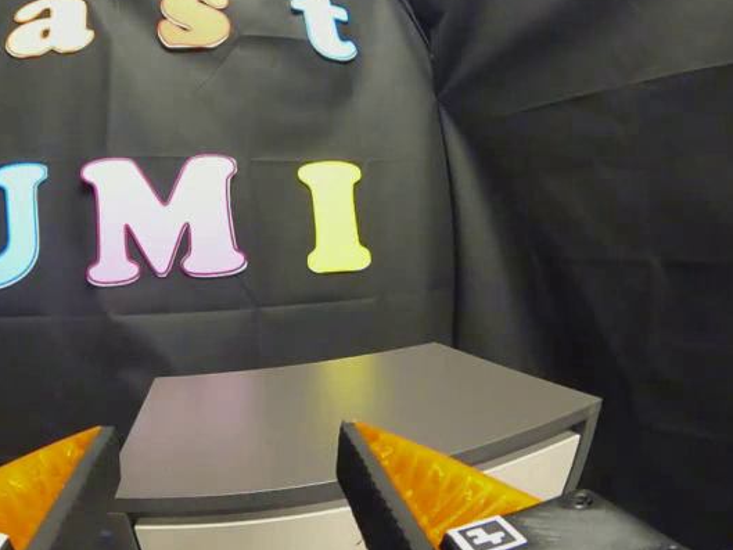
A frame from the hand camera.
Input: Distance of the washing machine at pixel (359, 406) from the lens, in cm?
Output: 41.5 cm.
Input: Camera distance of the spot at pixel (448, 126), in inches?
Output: 44.1 in.
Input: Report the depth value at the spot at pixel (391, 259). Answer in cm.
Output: 108.1 cm.
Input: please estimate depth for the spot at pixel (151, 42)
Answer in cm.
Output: 86.5 cm.
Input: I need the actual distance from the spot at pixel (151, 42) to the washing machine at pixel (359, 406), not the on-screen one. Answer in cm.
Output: 102.7 cm.
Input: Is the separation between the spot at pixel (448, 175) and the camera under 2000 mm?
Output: Yep.
